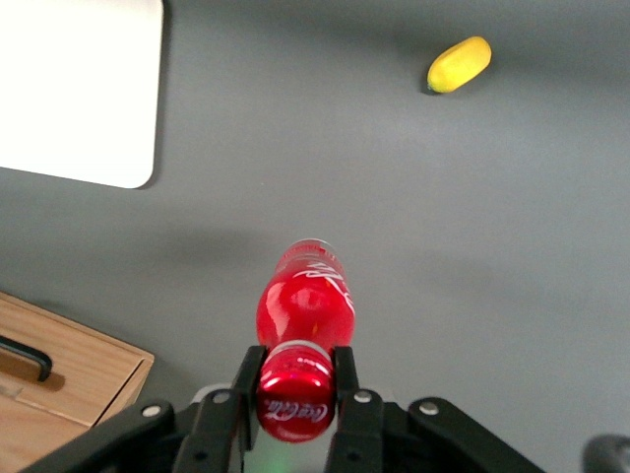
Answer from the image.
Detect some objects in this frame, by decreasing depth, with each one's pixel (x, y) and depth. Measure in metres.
- wooden drawer box: [94, 375], 0.515 m
- white board: [80, 79], 0.495 m

